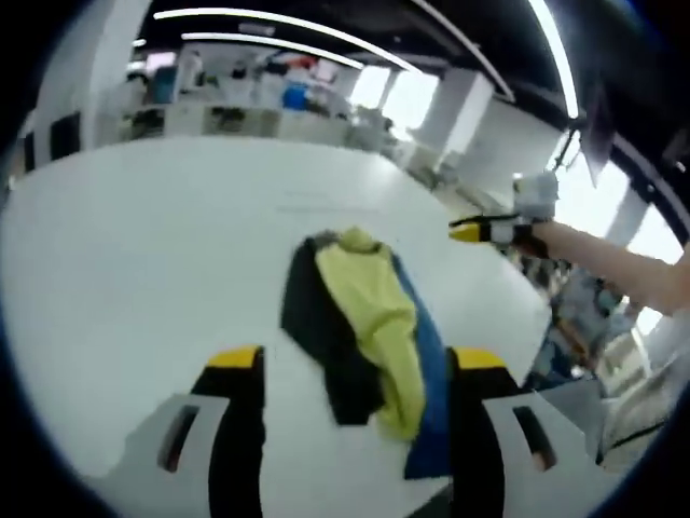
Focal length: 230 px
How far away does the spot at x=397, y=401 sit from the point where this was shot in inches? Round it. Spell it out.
Nine inches
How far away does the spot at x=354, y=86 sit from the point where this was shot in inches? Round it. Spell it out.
Two hundred forty-two inches
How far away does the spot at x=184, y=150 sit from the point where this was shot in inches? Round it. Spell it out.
Twenty-two inches
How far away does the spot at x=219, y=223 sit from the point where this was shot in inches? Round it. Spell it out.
Fifteen inches
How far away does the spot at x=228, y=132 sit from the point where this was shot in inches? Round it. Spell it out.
One hundred twenty-five inches
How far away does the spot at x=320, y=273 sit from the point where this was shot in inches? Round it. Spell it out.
Fourteen inches
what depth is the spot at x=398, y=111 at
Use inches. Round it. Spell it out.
Two hundred ten inches
